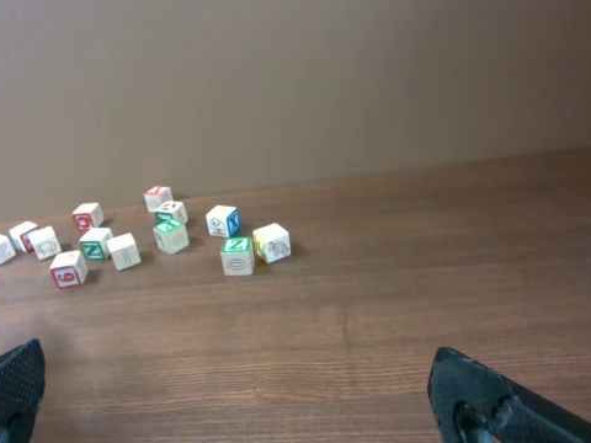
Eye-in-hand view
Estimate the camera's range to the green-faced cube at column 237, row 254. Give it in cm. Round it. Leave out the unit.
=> 42
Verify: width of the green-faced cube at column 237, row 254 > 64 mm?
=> No
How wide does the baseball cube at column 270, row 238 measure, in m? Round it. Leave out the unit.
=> 0.04
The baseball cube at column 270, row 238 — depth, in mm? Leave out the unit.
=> 437
